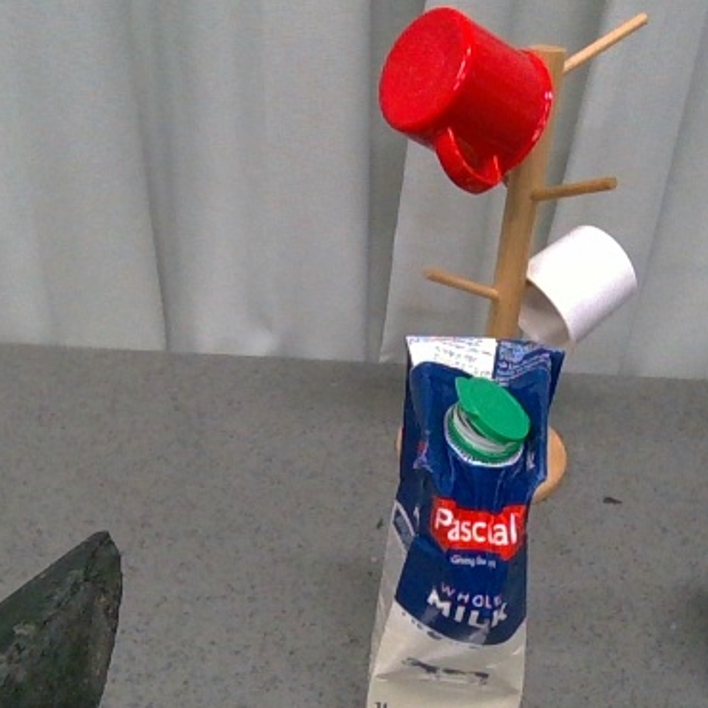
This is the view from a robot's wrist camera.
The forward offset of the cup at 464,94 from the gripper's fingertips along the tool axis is 0.337 metres.
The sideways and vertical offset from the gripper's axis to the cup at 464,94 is 0.041 metres right and 0.018 metres up.
